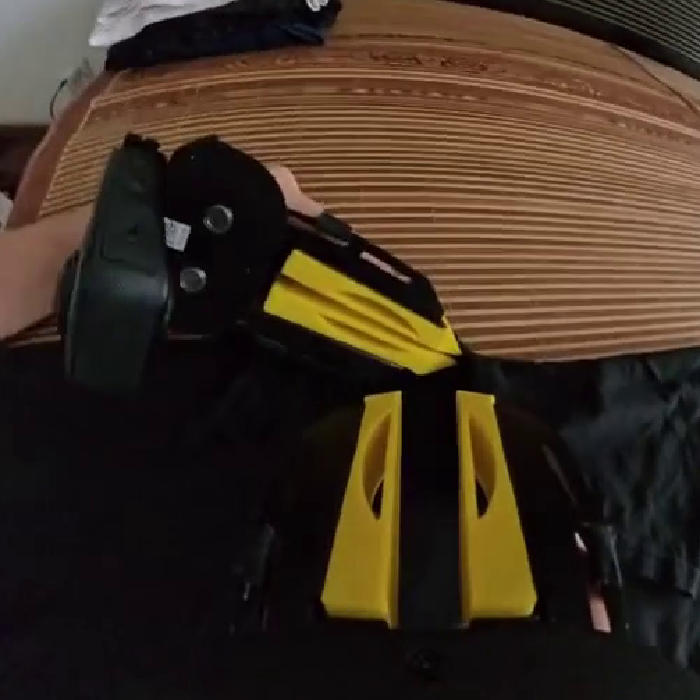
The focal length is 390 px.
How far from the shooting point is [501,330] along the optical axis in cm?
43.3

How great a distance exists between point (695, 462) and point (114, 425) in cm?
67.3

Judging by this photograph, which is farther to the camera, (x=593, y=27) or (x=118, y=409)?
(x=593, y=27)

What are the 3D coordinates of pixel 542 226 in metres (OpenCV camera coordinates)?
(0.269, -0.181, 0.498)

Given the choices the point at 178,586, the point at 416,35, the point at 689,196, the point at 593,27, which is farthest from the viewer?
the point at 593,27

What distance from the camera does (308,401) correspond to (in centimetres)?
38.3

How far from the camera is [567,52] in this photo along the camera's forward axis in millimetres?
783

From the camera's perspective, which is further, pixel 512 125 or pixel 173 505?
pixel 512 125

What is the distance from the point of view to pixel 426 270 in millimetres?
464

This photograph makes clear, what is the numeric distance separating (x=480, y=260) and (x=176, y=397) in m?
0.389

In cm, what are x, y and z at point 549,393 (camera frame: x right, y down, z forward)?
(21.8, 4.8, 39.2)

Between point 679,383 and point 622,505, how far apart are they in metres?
0.195

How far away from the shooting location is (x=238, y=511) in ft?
1.125

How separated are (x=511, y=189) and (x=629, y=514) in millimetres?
471

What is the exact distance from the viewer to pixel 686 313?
445 millimetres

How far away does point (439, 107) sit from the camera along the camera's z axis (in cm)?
59.8

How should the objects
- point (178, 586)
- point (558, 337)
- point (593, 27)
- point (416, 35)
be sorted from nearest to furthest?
1. point (178, 586)
2. point (558, 337)
3. point (416, 35)
4. point (593, 27)

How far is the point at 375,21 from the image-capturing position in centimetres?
78.9

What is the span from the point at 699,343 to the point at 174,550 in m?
0.716

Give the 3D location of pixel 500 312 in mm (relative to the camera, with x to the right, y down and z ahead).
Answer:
(179, -46, 443)

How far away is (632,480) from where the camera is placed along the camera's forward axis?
347 millimetres

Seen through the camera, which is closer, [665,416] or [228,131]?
[665,416]

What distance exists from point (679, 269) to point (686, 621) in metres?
0.526
